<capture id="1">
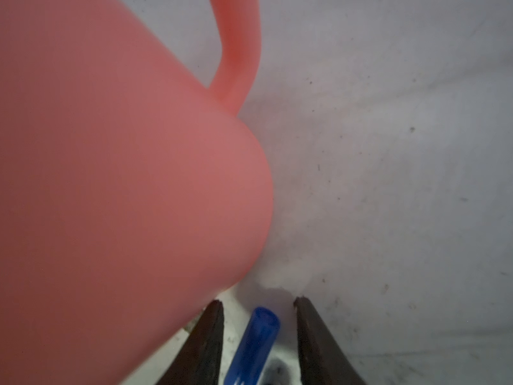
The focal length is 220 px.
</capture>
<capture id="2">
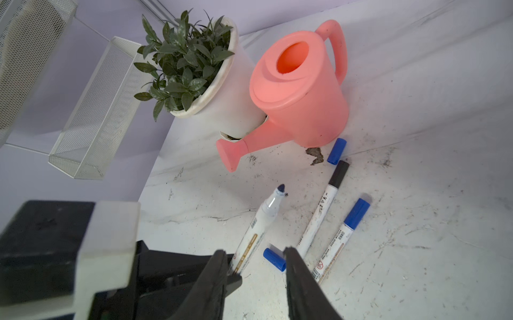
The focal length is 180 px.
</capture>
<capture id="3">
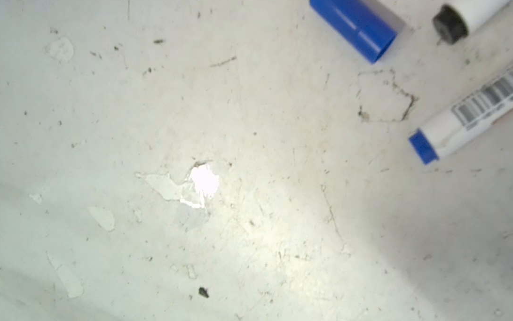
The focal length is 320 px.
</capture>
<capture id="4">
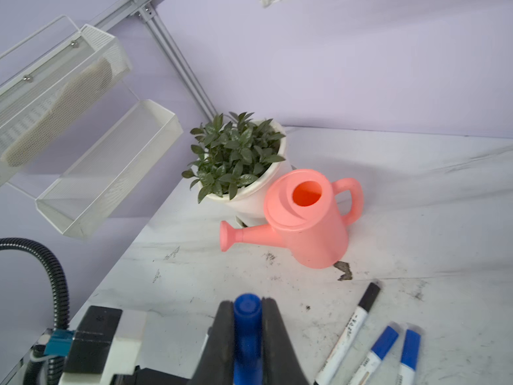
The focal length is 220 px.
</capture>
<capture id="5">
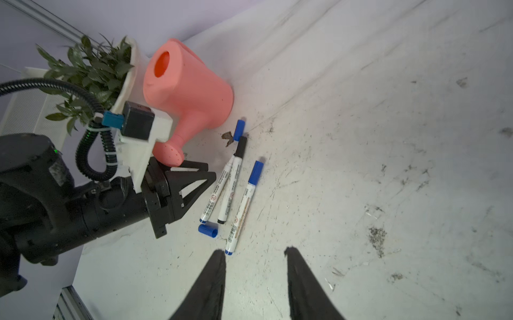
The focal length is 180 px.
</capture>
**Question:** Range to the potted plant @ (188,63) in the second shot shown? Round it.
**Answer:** 23 centimeters

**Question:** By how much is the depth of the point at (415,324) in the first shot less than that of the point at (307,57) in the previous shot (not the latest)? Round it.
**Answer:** 33 centimeters

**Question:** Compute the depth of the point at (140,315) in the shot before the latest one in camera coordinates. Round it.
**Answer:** 18 centimeters

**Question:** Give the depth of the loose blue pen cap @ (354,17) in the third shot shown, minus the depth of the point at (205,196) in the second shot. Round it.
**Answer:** -29 centimeters

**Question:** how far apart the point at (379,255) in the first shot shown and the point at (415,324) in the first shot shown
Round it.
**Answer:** 3 centimeters

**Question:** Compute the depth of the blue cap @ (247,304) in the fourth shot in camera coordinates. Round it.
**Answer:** 9 centimeters

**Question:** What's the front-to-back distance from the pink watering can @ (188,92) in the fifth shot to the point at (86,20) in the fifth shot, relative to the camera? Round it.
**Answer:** 25 centimeters

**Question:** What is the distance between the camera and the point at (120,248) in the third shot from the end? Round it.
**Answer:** 18 centimeters

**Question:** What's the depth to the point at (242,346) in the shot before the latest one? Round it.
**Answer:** 8 centimeters

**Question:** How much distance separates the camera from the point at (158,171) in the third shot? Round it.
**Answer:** 17 centimeters

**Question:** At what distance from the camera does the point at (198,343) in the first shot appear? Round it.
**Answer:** 7 centimeters

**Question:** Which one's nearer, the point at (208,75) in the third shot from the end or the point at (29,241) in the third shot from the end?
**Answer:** The point at (208,75) in the third shot from the end

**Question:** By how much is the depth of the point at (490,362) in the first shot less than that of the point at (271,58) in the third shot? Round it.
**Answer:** 6 centimeters

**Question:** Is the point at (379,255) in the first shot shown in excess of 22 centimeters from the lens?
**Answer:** No

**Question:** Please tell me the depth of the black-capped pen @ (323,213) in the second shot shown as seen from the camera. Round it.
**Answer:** 23 centimeters

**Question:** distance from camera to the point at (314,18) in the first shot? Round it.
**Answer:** 10 centimeters

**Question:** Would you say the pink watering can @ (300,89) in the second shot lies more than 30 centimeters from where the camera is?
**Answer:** No

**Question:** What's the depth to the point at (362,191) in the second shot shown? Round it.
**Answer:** 22 centimeters

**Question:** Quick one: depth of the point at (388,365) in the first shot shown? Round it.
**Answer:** 9 centimeters

